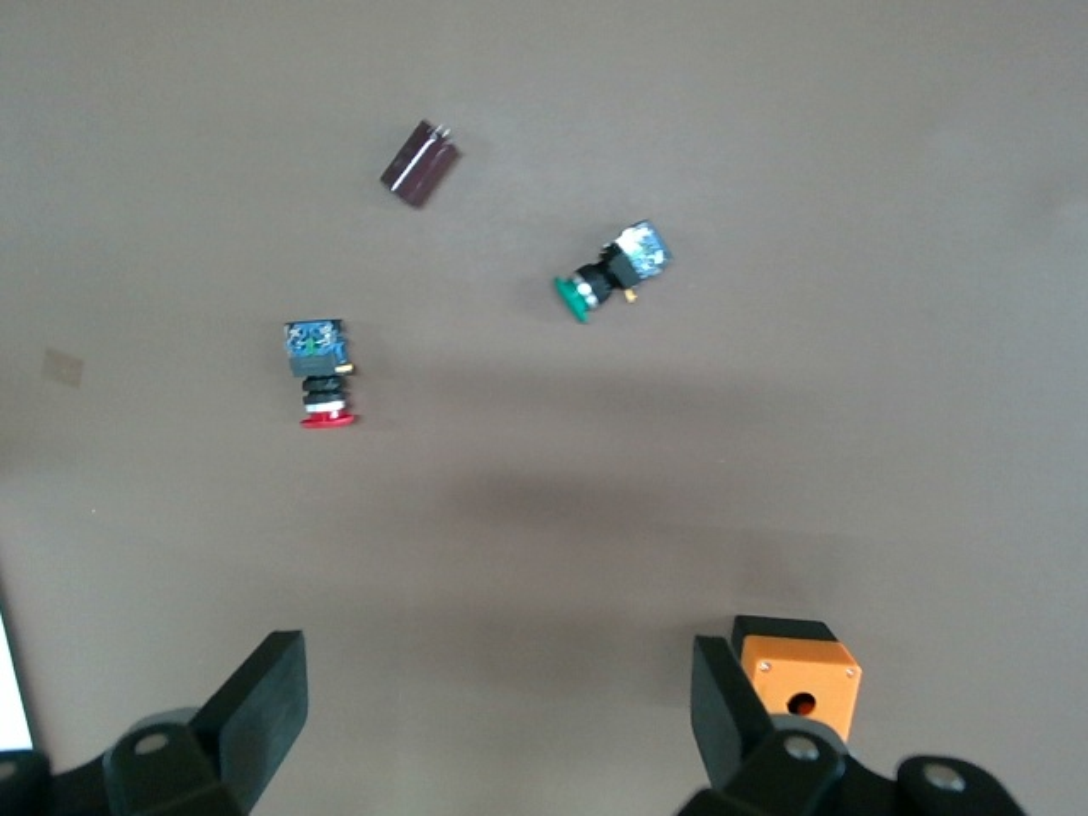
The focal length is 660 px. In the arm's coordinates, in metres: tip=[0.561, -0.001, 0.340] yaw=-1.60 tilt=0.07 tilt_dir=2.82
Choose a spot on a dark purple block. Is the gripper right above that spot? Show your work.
Dark purple block: pixel (429, 152)
Spot straight below the gripper: (538, 407)
Offset right in the image ≈ -0.070 m
Offset up in the image ≈ 0.181 m
Image right, in the arm's axes = (cos(yaw), sin(yaw)) = (cos(-1.60), sin(-1.60)) = (-0.029, -1.000)
Image up, in the arm's axes = (-sin(yaw), cos(yaw)) = (1.000, -0.029)
Move = offset right × image right + offset up × image up = -0.070 × (-0.029, -1.000) + 0.181 × (1.000, -0.029) = (0.183, 0.065) m
Target = tip + move = (0.561, -0.001) + (0.183, 0.065) = (0.744, 0.064) m
Length of the move = √(0.183² + 0.065²) = 0.194 m
Lined up (within 0.02 m)? 0.194 ≥ 0.02, so no
